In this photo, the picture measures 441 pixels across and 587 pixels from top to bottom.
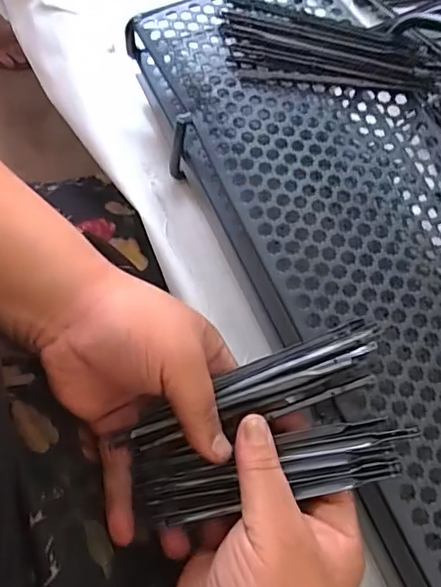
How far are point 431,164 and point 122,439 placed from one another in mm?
247

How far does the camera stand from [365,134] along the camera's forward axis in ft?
1.052

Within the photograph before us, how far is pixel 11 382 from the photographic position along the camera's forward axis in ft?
0.858

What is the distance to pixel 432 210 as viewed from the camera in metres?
0.305

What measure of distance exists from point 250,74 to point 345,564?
0.924 feet

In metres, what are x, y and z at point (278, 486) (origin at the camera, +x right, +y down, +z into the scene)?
(0.026, 0.088, 0.239)

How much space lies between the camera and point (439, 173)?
1.034 feet

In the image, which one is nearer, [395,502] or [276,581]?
[276,581]

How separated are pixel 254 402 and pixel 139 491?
0.253 ft

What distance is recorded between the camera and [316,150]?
1.030 feet

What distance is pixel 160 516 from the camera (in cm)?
26.7

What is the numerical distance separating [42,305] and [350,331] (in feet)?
0.533

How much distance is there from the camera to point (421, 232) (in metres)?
0.301

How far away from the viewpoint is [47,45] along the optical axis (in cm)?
43.5

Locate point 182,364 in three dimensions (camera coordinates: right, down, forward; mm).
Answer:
(-18, 33, 241)

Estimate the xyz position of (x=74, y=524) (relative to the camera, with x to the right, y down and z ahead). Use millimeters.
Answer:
(-73, 114, 256)

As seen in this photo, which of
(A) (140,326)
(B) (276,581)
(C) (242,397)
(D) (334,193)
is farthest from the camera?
(D) (334,193)

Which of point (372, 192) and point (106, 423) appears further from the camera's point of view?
point (372, 192)

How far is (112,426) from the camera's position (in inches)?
10.94

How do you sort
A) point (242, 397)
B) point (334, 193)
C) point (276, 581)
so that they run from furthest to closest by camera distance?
1. point (334, 193)
2. point (242, 397)
3. point (276, 581)

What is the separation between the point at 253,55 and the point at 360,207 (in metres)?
0.126

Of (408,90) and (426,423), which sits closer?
(426,423)

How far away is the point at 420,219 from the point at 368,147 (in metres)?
0.056
